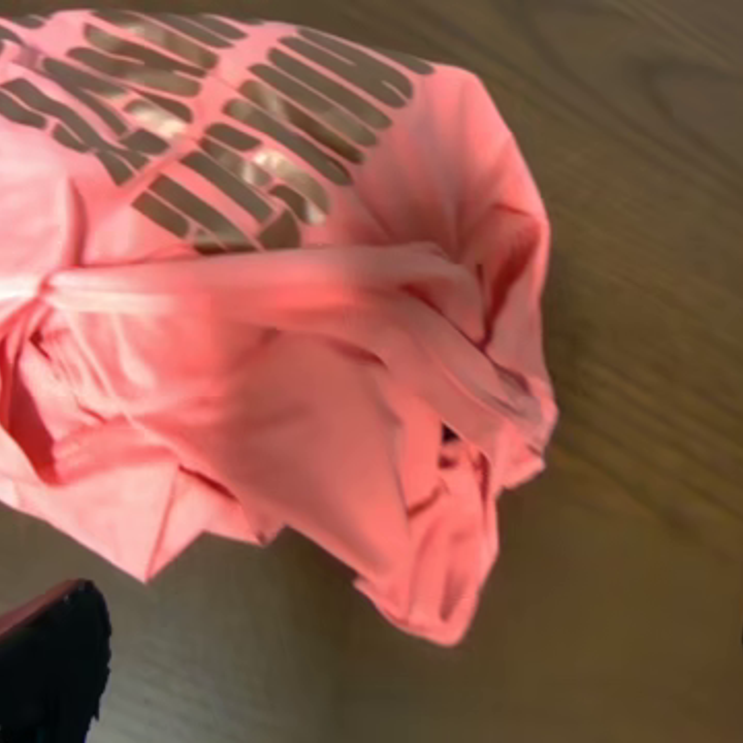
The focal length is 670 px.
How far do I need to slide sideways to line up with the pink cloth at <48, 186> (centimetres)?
Left: 13.1 centimetres
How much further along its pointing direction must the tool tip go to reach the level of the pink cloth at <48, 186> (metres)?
0.172 metres
